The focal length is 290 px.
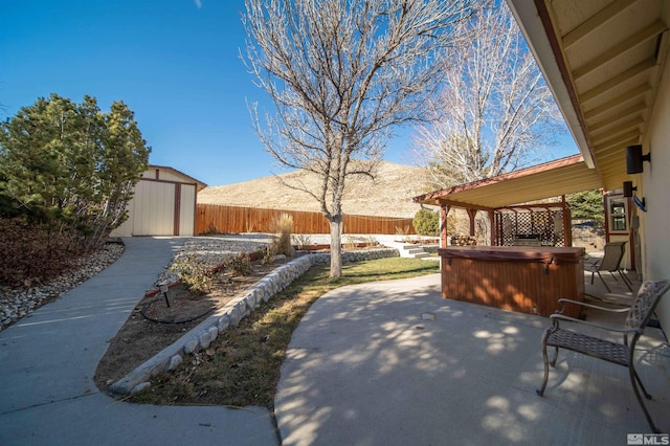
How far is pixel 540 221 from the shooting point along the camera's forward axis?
36.1 ft

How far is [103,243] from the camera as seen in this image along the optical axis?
8062mm

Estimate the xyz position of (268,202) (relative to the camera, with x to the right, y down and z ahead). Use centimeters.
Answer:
(-910, -279, 3912)

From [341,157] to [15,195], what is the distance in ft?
22.1

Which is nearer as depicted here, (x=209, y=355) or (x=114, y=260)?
(x=209, y=355)

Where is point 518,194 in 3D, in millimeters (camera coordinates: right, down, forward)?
(4904, -768, 7629)

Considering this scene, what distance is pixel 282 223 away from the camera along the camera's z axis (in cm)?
1004

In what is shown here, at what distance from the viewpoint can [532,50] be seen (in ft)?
6.28

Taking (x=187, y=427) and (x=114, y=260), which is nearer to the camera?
(x=187, y=427)

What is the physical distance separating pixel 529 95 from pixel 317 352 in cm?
1172

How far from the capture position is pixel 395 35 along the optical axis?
6.43 meters

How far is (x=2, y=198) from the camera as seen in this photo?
18.1 feet

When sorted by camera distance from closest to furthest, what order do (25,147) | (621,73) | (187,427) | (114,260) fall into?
1. (187,427)
2. (621,73)
3. (25,147)
4. (114,260)

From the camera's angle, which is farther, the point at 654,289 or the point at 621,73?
the point at 621,73

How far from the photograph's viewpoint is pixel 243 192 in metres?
48.1

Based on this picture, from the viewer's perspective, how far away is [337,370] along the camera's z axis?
2.64 m

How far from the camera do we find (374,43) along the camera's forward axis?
6.74m

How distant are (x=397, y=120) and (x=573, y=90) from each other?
546 centimetres

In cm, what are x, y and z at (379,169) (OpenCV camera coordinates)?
(130, -158, 836)

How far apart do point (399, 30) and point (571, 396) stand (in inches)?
277

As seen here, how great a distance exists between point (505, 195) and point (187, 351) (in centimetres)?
785

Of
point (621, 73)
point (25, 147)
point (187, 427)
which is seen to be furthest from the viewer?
point (25, 147)

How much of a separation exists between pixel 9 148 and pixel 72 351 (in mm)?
5332
